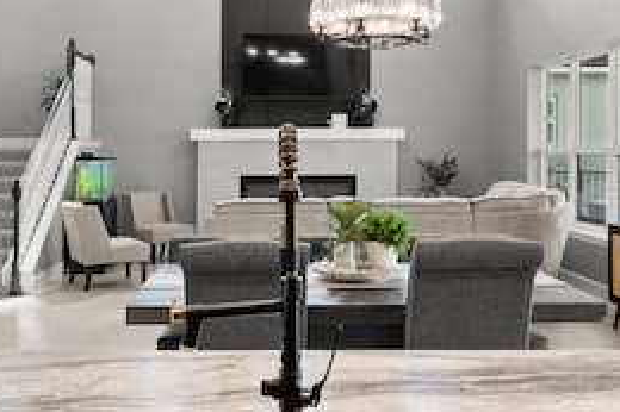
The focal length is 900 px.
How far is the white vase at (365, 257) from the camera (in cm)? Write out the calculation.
Edges: (332, 256), (398, 256)
True size ≈ 29.9 cm
Size in the image = 398 - 332 = 66 px
Distance from the camera = focal length * true size / size in the image = 900 * 29.9 / 66 = 407.7 cm
